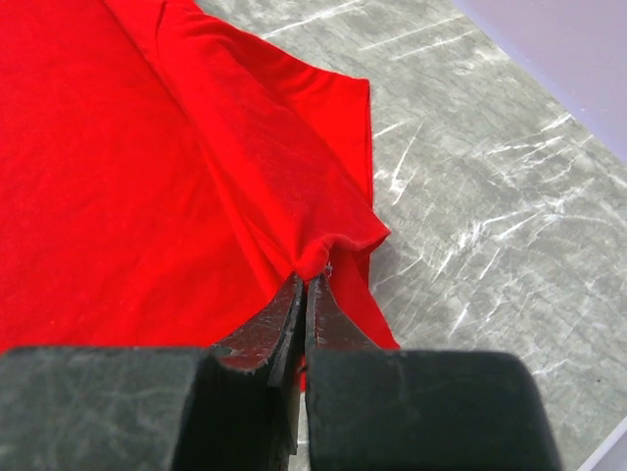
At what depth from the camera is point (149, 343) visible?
0.240m

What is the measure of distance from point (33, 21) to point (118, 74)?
8.6 cm

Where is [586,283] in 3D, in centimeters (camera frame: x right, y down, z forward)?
(18.0, 3.4, 25.9)

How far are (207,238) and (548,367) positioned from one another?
0.237 meters

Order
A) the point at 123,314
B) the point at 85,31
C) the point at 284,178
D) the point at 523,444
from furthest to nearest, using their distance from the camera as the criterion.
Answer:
the point at 85,31 → the point at 123,314 → the point at 284,178 → the point at 523,444

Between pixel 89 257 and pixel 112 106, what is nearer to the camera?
pixel 89 257

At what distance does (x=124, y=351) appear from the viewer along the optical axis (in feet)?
0.112

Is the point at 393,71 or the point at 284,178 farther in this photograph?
the point at 393,71

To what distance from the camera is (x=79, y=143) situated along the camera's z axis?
10.69 inches

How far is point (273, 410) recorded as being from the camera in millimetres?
57

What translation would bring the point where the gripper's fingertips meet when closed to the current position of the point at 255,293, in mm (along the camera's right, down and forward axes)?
(-37, 20, 97)

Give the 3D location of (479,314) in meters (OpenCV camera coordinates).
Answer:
(0.104, 0.053, 0.253)

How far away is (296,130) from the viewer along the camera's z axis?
0.858ft

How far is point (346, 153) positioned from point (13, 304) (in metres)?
0.240

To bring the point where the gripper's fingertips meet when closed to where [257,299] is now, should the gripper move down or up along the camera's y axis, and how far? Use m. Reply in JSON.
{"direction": "down", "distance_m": 0.024}

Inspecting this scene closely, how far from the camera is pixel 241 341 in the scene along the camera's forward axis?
0.082 metres

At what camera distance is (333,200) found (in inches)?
8.96

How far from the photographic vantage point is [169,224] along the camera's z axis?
0.258 metres

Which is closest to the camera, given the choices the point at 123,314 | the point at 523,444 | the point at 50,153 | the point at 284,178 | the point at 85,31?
the point at 523,444

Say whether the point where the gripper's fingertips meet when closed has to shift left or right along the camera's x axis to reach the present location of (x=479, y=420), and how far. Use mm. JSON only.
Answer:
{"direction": "right", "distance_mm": 18}

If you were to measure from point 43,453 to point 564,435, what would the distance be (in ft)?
0.955

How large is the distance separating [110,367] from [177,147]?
0.855ft

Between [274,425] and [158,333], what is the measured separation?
20.5 cm

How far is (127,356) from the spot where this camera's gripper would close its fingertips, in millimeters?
116

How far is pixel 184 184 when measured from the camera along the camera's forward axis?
263 millimetres

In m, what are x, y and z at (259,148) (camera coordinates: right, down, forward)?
(-0.037, -0.051, 0.231)

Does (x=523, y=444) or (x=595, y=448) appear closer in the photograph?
(x=523, y=444)
